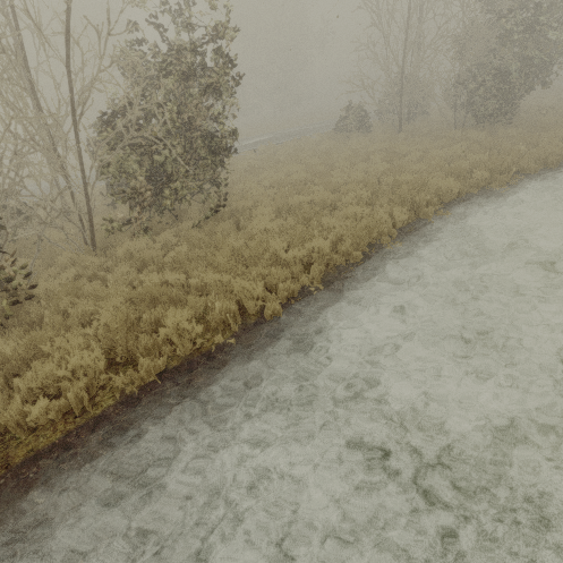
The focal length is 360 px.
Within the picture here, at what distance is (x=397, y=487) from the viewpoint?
375 cm

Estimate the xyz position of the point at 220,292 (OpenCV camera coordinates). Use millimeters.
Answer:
(-1031, 164, 6027)

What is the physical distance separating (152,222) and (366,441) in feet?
25.2

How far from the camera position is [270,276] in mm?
6602

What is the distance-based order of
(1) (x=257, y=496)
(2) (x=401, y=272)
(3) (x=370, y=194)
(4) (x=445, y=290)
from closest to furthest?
(1) (x=257, y=496) → (4) (x=445, y=290) → (2) (x=401, y=272) → (3) (x=370, y=194)

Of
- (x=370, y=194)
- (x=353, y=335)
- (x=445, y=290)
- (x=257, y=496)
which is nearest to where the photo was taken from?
(x=257, y=496)

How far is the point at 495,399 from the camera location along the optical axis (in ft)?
15.0

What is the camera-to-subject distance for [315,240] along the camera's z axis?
24.0 ft

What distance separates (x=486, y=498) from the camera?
364 cm

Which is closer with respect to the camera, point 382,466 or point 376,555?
point 376,555

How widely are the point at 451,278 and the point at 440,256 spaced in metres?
0.85

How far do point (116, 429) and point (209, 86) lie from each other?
7.09 m

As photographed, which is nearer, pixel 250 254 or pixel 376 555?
pixel 376 555

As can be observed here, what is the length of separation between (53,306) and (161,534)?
494cm

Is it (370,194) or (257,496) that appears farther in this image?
(370,194)

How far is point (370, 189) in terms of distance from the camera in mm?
10250

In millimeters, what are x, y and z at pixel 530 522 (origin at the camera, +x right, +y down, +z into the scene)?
(2171, 2090, 3464)

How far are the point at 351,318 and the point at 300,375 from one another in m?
1.45

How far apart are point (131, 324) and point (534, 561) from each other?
523 centimetres

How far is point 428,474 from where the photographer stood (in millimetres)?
3853

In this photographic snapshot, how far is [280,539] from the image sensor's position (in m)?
3.43

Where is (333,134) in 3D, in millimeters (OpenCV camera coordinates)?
(3289, -9481, 22591)

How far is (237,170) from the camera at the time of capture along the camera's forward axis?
1552 centimetres
